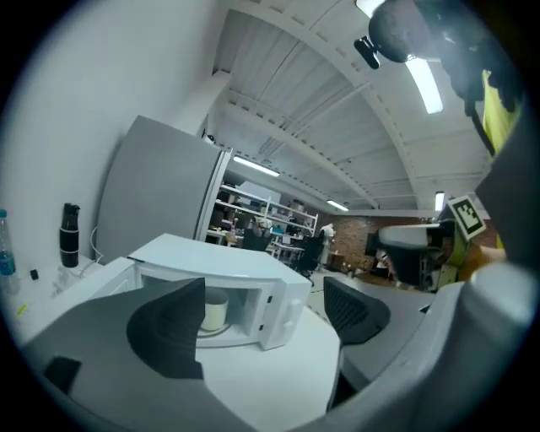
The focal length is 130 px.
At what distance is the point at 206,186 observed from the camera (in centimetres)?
58.9

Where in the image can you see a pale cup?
[214, 310]

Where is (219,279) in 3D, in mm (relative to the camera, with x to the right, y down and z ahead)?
(-105, 130, 234)

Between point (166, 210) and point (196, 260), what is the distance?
396mm

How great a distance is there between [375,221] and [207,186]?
5.341 metres

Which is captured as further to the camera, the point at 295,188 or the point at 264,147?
the point at 295,188

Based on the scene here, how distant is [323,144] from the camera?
2212 millimetres

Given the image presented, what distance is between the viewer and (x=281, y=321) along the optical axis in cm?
29.1

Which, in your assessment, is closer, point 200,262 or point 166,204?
point 200,262

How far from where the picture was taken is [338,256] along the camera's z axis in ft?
15.884

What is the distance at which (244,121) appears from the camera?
1.877 metres

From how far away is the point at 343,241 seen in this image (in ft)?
16.444

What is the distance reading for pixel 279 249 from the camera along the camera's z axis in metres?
3.457

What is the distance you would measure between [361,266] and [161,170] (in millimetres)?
5648

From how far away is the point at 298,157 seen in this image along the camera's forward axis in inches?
115.24

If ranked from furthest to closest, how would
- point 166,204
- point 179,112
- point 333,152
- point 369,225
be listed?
1. point 369,225
2. point 333,152
3. point 179,112
4. point 166,204

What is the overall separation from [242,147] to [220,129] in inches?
29.22

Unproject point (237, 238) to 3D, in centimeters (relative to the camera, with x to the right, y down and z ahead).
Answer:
(-59.3, 39.7, 217.9)
